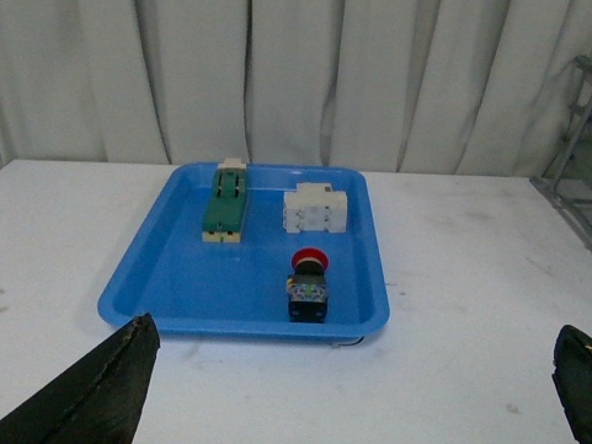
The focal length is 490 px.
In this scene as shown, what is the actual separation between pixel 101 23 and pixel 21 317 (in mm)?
371

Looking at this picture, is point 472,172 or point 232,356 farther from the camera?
point 472,172

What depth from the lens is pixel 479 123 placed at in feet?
2.235

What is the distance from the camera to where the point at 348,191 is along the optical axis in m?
0.658

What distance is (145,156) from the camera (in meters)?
0.726

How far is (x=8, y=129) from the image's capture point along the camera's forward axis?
2.346 ft

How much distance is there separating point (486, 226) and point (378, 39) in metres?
0.275

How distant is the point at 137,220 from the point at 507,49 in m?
0.516

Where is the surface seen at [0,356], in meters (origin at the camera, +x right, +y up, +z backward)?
(-0.257, -0.117, -0.429)

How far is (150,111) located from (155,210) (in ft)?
0.578

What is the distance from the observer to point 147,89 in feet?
2.185

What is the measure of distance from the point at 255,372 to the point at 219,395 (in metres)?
0.037

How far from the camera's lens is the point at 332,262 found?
1.806ft

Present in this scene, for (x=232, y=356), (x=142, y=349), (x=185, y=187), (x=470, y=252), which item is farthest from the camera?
(x=185, y=187)

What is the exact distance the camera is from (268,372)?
1.378 feet

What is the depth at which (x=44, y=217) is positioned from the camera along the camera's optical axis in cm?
62.1

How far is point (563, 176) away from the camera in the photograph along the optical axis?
2.213 feet

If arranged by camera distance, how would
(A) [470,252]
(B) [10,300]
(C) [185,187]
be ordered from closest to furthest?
(B) [10,300] < (A) [470,252] < (C) [185,187]

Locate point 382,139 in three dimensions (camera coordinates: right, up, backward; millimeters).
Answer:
(124, 119, -704)

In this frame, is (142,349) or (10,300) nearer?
(142,349)

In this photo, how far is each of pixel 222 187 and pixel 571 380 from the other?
1.797 feet

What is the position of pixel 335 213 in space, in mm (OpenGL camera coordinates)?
(47, 10, -586)

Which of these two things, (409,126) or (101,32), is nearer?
(101,32)
